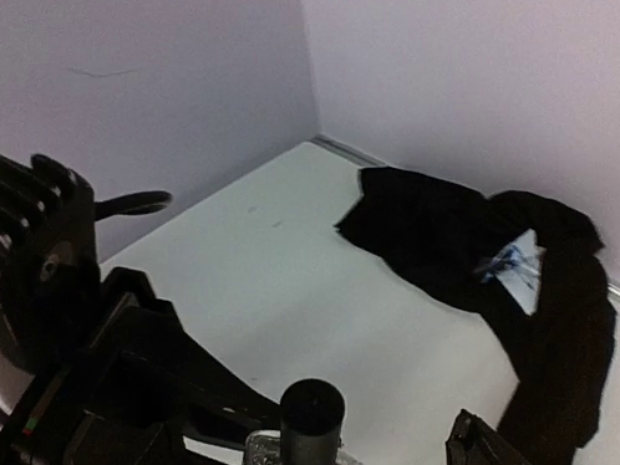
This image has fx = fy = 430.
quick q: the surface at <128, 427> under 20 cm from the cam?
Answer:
Yep
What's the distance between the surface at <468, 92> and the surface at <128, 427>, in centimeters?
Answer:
roughly 59.0 cm
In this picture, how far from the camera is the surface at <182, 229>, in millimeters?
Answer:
About 697 mm.
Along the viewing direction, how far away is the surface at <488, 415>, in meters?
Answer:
Estimated at 0.387 m.
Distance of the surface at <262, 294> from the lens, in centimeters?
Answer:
Looks like 56.5 cm.
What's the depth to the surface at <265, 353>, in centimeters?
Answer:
About 49.3 cm from the camera.
